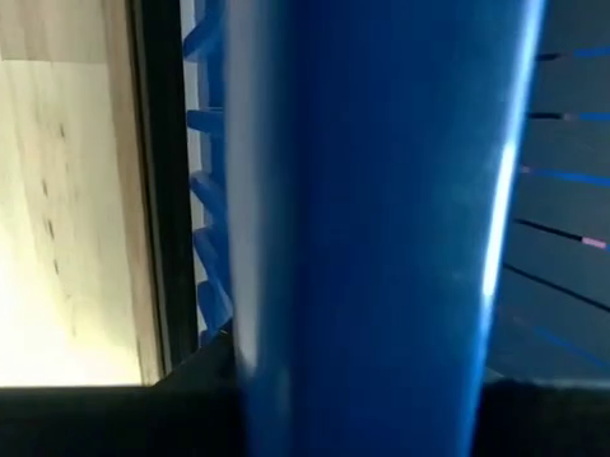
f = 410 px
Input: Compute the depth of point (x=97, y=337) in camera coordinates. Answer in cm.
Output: 22.1
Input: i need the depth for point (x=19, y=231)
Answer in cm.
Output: 18.6
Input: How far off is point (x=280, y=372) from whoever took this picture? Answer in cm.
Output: 4.9
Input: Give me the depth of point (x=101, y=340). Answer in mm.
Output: 223
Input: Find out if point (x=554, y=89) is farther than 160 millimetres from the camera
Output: Yes.
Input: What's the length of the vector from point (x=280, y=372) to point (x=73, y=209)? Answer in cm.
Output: 19.1
